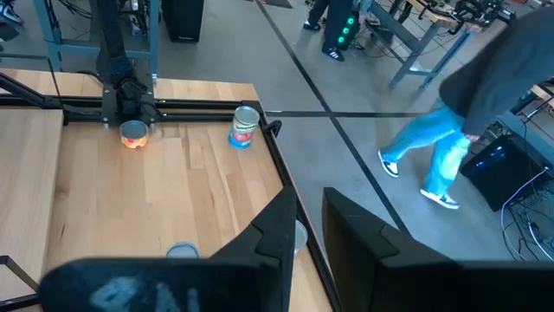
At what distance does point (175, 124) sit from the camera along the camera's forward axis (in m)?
0.78

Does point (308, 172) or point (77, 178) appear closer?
point (77, 178)

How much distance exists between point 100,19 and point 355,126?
90.94 inches

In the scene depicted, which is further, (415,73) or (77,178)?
(415,73)

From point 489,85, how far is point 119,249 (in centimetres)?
174.7

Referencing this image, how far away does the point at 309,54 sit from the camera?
3234mm

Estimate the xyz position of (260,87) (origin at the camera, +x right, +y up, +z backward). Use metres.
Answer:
(-0.141, 0.591, -2.514)

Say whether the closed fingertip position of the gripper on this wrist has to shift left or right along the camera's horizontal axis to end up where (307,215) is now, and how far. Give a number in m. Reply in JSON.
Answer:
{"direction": "right", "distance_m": 0.067}

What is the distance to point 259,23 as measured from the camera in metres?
3.36

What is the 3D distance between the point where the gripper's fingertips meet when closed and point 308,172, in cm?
191.8

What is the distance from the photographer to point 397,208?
81.42 inches

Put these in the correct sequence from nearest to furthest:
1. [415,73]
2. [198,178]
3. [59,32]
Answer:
[198,178], [59,32], [415,73]

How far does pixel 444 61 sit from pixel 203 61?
2890 mm

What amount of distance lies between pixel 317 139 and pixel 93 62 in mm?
1715

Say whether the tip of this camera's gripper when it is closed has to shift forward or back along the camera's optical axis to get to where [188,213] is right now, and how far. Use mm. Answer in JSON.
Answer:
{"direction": "forward", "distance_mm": 515}

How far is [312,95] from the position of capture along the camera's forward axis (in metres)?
2.69

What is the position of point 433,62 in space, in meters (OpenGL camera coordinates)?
(2.053, 1.197, -3.662)

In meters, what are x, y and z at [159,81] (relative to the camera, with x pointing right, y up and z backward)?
(-0.364, 0.225, -0.872)

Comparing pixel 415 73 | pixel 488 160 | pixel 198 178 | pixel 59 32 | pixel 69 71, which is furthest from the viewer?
pixel 415 73

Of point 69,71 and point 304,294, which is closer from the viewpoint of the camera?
point 304,294

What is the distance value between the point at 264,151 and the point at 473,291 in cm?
79.0

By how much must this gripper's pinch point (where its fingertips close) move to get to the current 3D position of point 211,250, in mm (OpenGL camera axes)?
(-147, -182, -479)

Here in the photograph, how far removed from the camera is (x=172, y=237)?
0.58m

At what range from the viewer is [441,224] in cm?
211.1

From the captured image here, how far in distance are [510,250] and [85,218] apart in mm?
2780

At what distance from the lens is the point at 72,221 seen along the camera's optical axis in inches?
21.18

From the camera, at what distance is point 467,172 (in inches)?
102.81
